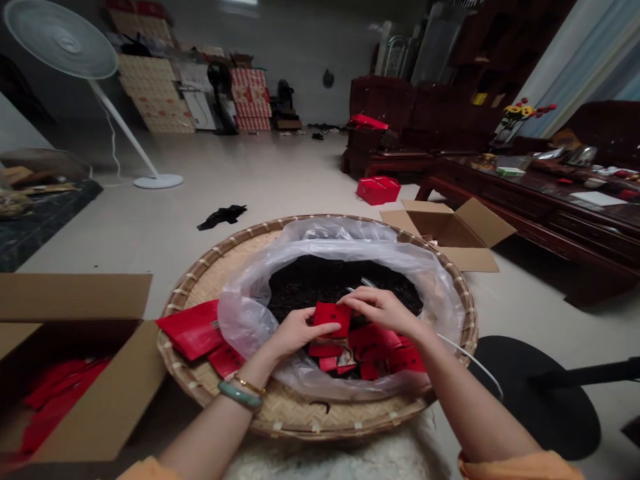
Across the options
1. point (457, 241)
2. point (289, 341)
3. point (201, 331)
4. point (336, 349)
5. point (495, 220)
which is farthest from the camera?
point (457, 241)

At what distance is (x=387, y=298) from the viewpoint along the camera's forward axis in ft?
1.073

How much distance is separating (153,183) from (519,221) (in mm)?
2801

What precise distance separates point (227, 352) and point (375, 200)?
161.2cm

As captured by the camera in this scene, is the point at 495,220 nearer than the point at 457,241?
Yes

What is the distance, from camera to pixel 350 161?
218.2 cm

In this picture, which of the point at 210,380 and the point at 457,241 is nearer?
the point at 210,380

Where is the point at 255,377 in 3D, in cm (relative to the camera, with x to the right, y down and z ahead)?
(-8.7, 25.2, 31.8)

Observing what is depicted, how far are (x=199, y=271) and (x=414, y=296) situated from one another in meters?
0.551

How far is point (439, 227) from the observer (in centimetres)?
130.9

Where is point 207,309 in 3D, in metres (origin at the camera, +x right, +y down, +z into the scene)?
(-0.249, 0.206, 0.526)

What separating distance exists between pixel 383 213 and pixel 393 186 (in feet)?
2.647

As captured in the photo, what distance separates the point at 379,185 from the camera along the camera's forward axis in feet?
5.709

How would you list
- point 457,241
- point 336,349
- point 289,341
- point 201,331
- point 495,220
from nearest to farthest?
point 289,341 < point 336,349 < point 201,331 < point 495,220 < point 457,241

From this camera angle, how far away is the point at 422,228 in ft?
4.774

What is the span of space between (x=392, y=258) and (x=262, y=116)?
5287 mm

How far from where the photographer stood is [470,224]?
1.026 metres

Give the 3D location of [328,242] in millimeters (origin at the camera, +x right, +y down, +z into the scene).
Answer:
(21, 7, 480)

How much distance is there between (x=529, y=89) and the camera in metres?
2.115

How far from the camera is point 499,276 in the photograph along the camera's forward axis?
1168 mm

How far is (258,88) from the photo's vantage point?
382.3cm

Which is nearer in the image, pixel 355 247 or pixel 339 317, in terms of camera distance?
pixel 339 317

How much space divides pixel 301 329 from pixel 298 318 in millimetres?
23
